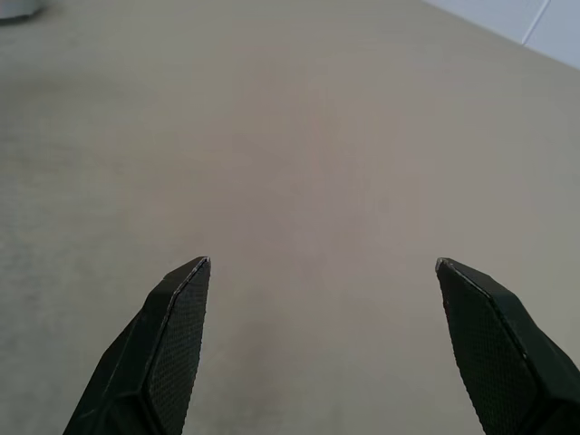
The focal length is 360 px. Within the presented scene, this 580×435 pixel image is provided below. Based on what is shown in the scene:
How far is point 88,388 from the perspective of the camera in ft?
0.200

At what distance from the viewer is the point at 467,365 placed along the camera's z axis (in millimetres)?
83

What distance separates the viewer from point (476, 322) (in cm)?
8.0

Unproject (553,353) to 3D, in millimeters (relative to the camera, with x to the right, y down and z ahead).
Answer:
(49, 26, 65)

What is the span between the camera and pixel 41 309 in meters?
0.144

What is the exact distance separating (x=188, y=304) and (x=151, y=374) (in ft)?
0.073

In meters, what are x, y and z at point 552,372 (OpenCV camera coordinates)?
(0.046, 0.028, 0.062)

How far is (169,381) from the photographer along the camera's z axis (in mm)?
70

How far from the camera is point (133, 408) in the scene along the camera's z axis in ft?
0.201

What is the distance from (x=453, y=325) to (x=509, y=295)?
0.69 inches

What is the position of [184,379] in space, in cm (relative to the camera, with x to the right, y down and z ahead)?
(-2.2, 3.6, 7.8)

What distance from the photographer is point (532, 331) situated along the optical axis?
69 millimetres

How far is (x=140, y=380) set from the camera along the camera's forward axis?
0.201 feet

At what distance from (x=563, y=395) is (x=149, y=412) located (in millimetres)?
71

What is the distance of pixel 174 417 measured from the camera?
71mm

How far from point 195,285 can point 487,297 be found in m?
0.068

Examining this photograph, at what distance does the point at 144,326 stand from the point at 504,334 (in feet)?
0.234
